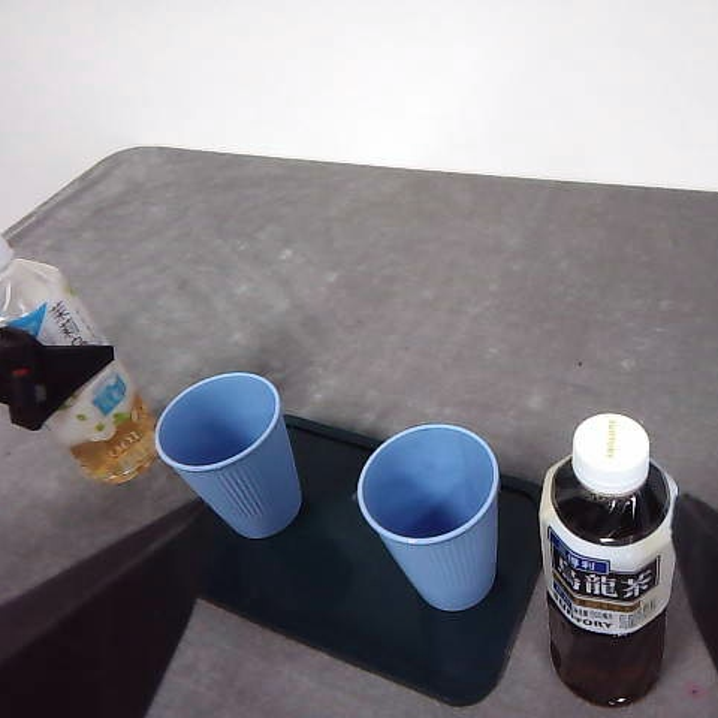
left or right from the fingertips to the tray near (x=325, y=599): left
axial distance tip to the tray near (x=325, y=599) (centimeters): 26.7
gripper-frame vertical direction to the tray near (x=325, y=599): down
